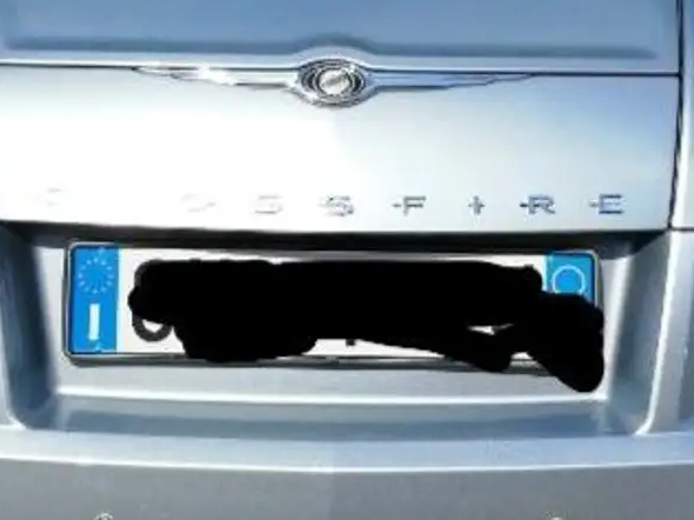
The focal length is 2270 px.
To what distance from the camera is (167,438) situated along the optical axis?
2.72 m

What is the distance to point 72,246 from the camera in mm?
2788

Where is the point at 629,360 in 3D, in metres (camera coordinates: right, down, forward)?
(0.35, 0.12, 2.79)

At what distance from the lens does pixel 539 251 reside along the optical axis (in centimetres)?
279

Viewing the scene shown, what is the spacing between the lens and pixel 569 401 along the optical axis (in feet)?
9.21

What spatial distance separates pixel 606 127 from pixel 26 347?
2.50ft

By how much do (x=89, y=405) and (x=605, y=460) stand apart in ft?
2.07

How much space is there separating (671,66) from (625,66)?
0.06 m

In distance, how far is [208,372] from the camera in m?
2.81

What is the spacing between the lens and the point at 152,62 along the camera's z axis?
2796 millimetres

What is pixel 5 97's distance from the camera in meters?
2.79

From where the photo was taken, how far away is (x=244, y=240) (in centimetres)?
276

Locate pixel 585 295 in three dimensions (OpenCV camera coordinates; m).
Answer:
(0.29, 0.04, 2.81)

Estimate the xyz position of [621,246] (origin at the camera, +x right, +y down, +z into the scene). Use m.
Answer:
(0.34, -0.02, 2.80)

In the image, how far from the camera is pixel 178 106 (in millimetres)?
2758
